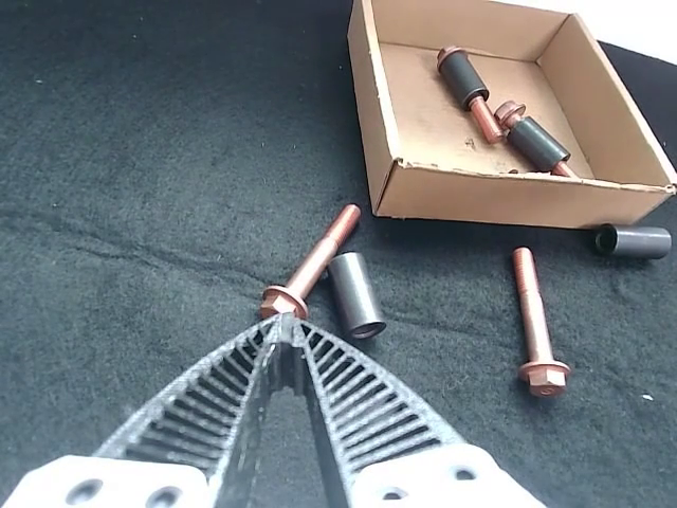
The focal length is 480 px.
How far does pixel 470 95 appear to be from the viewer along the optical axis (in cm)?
34.3

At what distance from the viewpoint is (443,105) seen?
1.156ft

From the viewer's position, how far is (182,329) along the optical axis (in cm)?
20.7

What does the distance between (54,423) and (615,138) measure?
0.338 m

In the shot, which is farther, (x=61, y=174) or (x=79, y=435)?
(x=61, y=174)

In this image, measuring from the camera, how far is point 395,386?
0.328ft

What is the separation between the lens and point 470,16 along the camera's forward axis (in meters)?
0.389

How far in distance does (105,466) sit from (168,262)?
6.44 inches

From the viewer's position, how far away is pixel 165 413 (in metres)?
0.092

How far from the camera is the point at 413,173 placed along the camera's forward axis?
0.774 ft

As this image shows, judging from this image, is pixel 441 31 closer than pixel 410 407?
No

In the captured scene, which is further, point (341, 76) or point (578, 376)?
point (341, 76)

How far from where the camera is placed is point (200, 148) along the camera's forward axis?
0.285 metres

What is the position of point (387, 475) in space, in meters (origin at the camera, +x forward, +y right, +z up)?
(0.076, 0.007, -0.035)

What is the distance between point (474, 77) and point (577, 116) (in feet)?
0.259

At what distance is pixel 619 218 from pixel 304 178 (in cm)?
18.3

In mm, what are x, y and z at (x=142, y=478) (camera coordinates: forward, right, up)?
(72, -30, -34)

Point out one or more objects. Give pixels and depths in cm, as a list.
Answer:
- bare sleeve [357, 294]: 21.5 cm
- loose bolt [314, 264]: 23.1 cm
